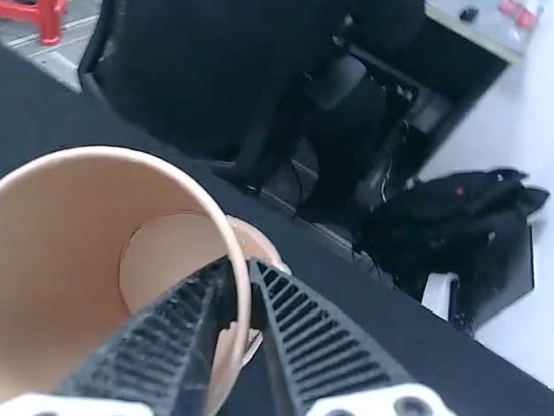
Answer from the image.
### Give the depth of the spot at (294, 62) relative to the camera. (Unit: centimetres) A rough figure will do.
67 cm

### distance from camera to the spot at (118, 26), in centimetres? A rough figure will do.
79 cm

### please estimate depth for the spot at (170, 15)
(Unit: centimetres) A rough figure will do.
69 cm

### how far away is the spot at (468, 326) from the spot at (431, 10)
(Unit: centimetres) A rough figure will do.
70 cm

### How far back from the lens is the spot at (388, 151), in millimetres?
1235 mm

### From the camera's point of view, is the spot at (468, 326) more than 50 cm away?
yes

